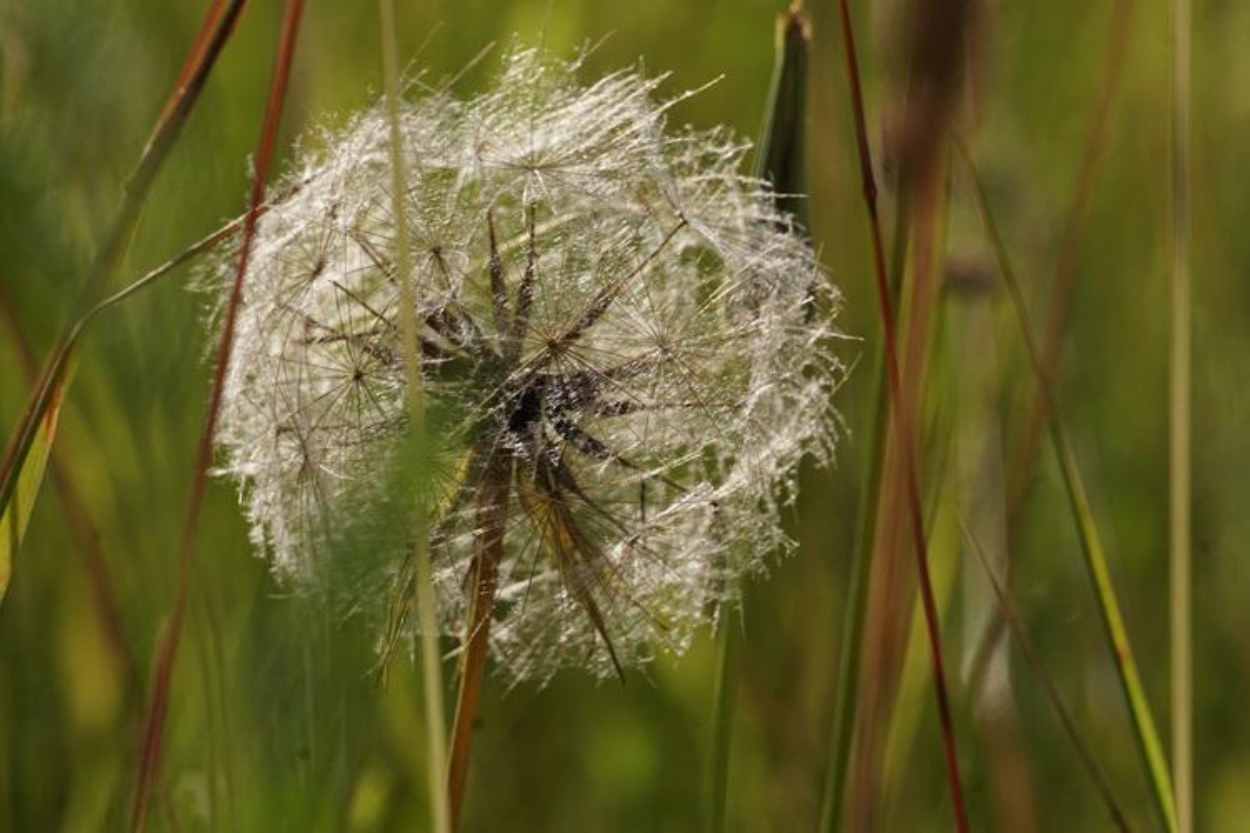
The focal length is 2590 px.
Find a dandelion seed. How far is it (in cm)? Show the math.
Pixel: (535, 369)
Edge pixels: (235, 364), (840, 374)
Span in pixels = √((840 - 235)² + (374 - 364)²) = 605 px
True span ≈ 6.5 cm
Depth = focal length · true span / span in pixels = 2590 · 6.5 / 605 = 27.8 cm
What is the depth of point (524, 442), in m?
0.267
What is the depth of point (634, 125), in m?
0.279
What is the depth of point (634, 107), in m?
0.281
